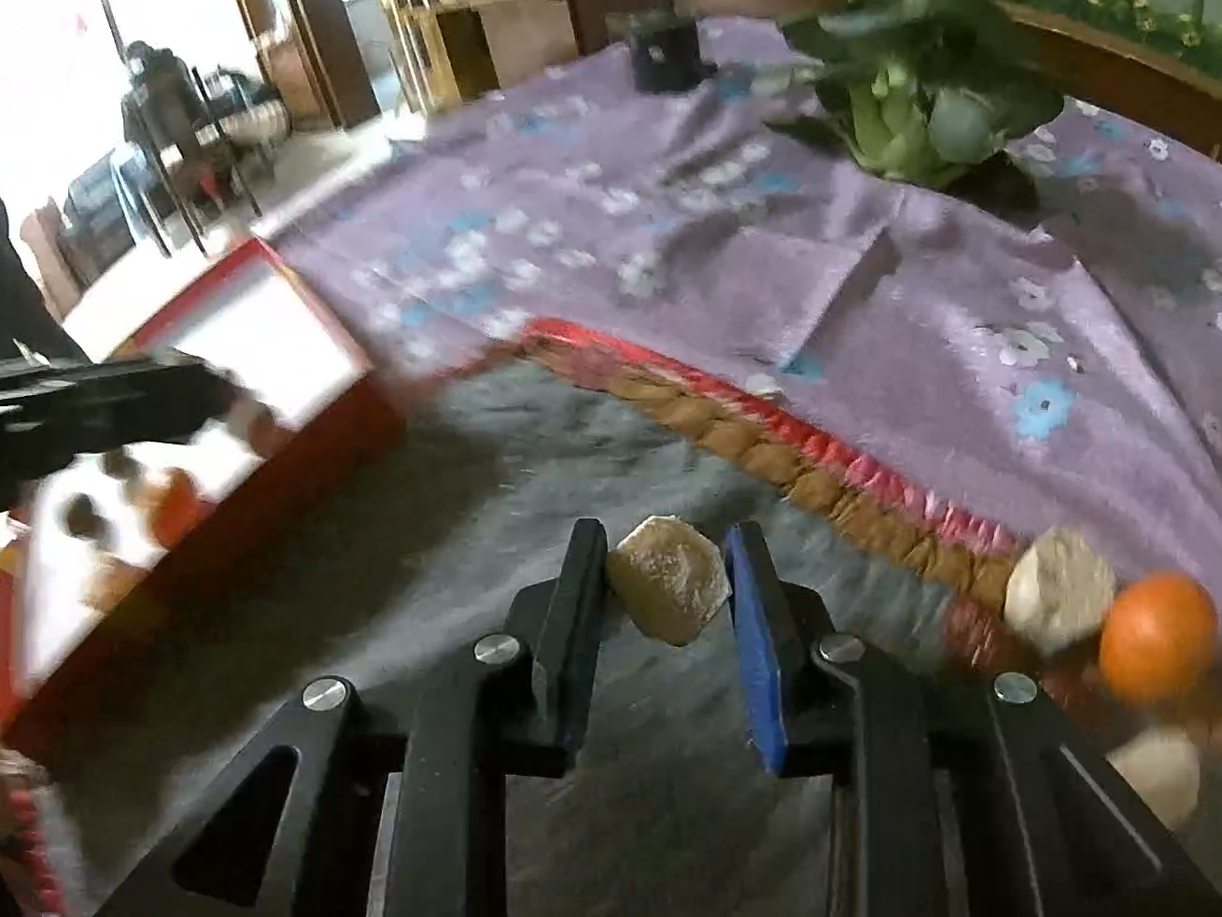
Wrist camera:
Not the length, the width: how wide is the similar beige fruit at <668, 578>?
~2.4 cm.

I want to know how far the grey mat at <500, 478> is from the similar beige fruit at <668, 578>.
~9.2 cm.

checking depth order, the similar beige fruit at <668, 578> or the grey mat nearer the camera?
The similar beige fruit.

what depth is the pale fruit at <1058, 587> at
~10.9 cm.

